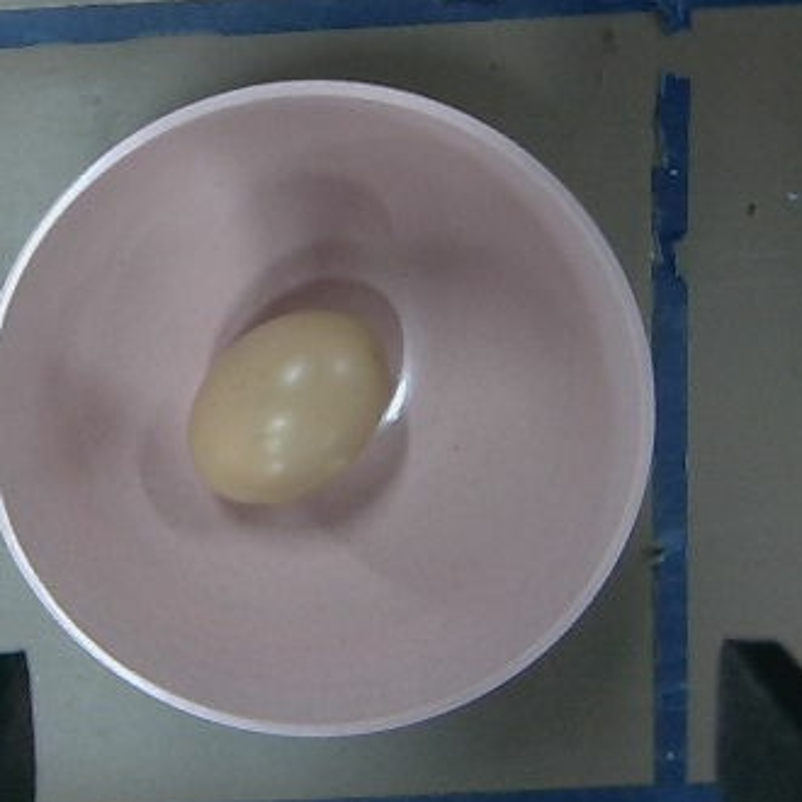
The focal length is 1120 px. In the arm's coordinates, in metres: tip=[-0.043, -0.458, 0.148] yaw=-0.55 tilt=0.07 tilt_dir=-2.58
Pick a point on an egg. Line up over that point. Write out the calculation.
Egg: pixel (290, 402)
Spot straight below the gripper: (343, 421)
Gap right in the image ~ -0.013 m
Gap up in the image ~ 0.006 m
Image right, in the arm's axes = (cos(yaw), sin(yaw)) = (cos(-0.55), sin(-0.55)) = (0.853, -0.523)
Image up, in the arm's axes = (-sin(yaw), cos(yaw)) = (0.523, 0.853)
Move = gap right * image right + gap up * image up = -0.013 * (0.853, -0.523) + 0.006 * (0.523, 0.853) = (-0.008, 0.012) m
Target = tip + move = (-0.043, -0.458) + (-0.008, 0.012) = (-0.051, -0.446) m
Length of the move = sqrt((-0.008)**2 + 0.012**2) = 0.014 m
Lined up before moving (within 0.02 m)? 0.014 < 0.02, so yes
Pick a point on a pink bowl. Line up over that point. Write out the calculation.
Pink bowl: pixel (382, 599)
Spot straight below the gripper: (343, 421)
Gap right in the image ~ 0.010 m
Gap up in the image ~ -0.051 m
Image right, in the arm's axes = (cos(yaw), sin(yaw)) = (cos(-0.55), sin(-0.55)) = (0.853, -0.523)
Image up, in the arm's axes = (-sin(yaw), cos(yaw)) = (0.523, 0.853)
Move = gap right * image right + gap up * image up = 0.010 * (0.853, -0.523) + (-0.051) * (0.523, 0.853) = (-0.018, -0.049) m
Target = tip + move = (-0.043, -0.458) + (-0.018, -0.049) = (-0.061, -0.507) m
Length of the move = sqrt((-0.018)**2 + (-0.049)**2) = 0.052 m
Lined up before moving (within 0.02 m)? 0.052 >= 0.02, so no
